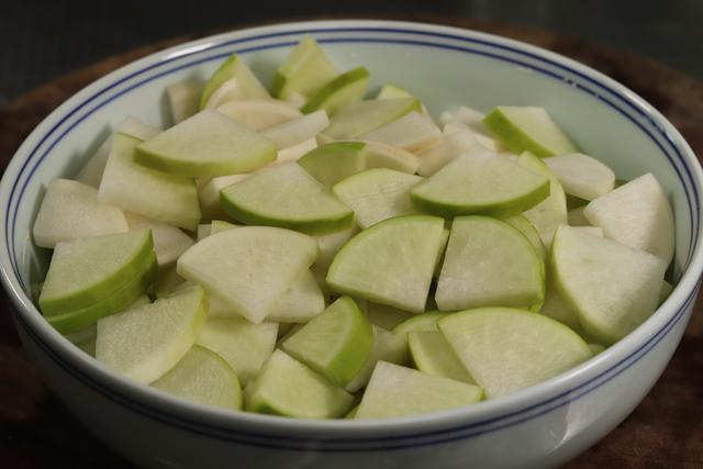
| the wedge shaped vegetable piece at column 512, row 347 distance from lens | 43 centimeters |
